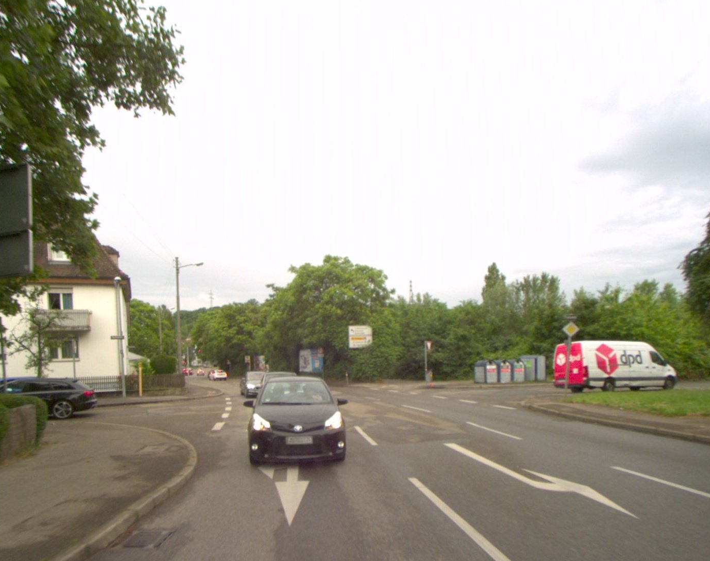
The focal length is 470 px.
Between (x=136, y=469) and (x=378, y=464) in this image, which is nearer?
(x=136, y=469)

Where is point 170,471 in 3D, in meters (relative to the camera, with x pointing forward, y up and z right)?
(7.06, -3.12, -3.08)

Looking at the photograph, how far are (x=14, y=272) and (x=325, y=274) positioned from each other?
3434cm

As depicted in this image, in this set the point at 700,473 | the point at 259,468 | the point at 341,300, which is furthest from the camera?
the point at 341,300

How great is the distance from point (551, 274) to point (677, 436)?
36883 millimetres

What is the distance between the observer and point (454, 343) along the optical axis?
40967 mm

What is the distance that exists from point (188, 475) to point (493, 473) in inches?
193

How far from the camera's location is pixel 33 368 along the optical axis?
24.6 metres

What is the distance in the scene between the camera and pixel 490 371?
33536 mm

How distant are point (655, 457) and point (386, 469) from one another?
17.3ft

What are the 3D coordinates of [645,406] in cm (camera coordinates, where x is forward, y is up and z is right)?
(1501, -399, 898)

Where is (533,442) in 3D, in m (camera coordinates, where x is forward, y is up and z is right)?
(10.42, -3.65, 4.00)

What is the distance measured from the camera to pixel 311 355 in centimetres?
5037

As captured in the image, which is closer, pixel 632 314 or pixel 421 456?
pixel 421 456

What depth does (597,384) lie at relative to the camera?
22997 mm

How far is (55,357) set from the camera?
25170 millimetres

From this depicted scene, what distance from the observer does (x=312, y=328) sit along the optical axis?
146 feet

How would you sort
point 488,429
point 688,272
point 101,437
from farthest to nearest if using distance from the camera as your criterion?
point 688,272 > point 488,429 > point 101,437

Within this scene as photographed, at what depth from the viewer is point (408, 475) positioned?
710 centimetres

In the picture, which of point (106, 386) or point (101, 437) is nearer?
point (101, 437)

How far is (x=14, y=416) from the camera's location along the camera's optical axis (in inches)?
308

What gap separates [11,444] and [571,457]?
33.3 ft

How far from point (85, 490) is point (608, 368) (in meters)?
24.0
